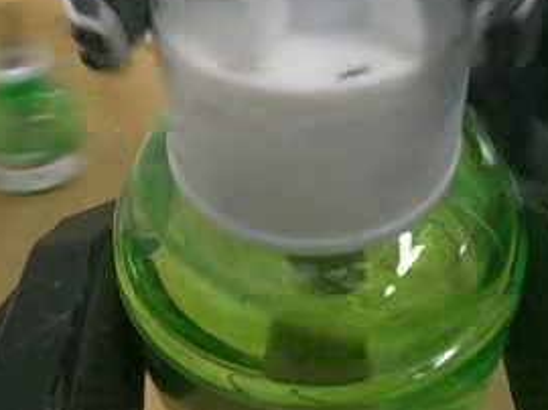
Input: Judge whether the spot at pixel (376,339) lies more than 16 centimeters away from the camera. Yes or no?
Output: No
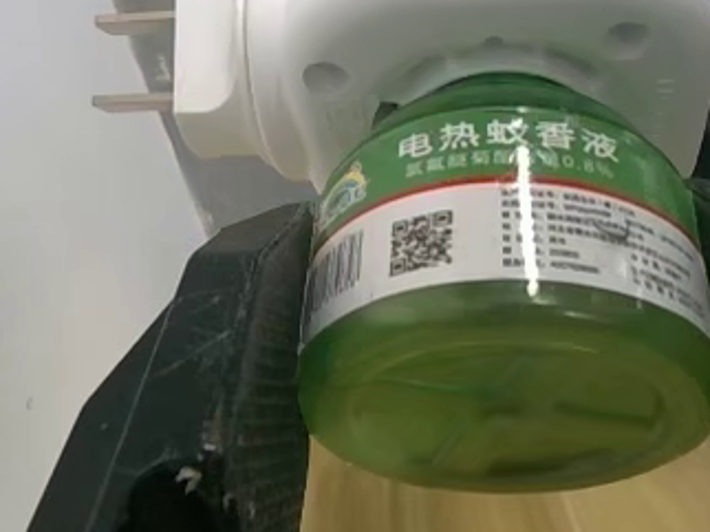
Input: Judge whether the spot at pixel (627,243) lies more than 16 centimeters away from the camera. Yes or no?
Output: No
